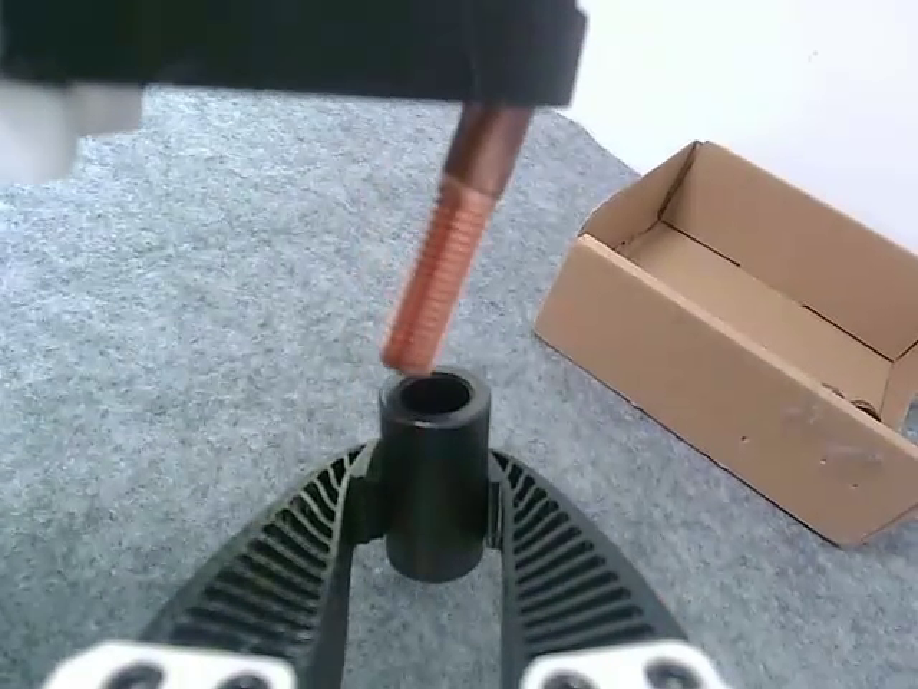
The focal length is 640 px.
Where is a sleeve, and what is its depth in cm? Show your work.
Pixel: (432, 490)
Endpoints: (415, 579), (448, 369)
Span in the image = sqrt((448 - 415)^2 + (579 - 369)^2) = 213 px
Real span ≈ 3.9 cm
Depth = focal length * real span / span in the image = 640 * 3.9 / 213 = 11.7 cm
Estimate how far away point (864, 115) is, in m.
0.418
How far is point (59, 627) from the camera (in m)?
0.203
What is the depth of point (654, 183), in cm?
40.1
